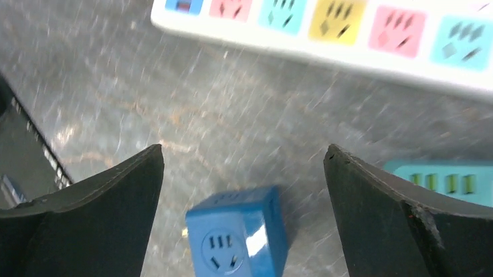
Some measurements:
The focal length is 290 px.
Prompt: Coming at the plug at (x=235, y=223) from the same side as the power strip at (x=422, y=24): is that the left or right in the camera image?
Response: right

Prompt: Which of the two gets the smaller horizontal pixel coordinate, the power strip at (x=422, y=24) or the plug at (x=235, y=223)?
Response: the plug

